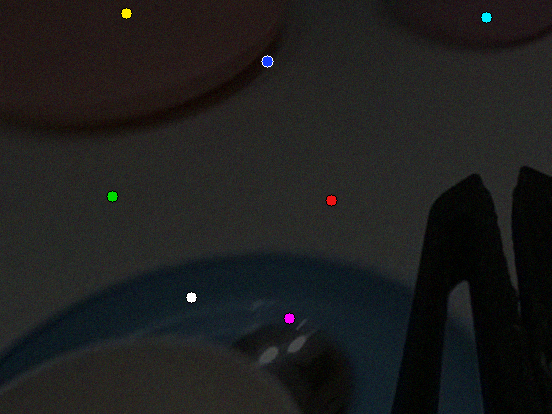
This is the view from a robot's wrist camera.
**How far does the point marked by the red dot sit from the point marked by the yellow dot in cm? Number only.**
22.7

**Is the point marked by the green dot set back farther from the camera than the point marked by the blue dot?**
No.

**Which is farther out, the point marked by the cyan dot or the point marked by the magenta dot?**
point marked by the cyan dot

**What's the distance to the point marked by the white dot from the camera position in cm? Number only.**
38.0

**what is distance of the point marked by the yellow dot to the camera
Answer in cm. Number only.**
60.7

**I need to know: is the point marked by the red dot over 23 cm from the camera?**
Yes.

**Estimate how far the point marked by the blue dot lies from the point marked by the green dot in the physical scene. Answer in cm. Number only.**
14.6

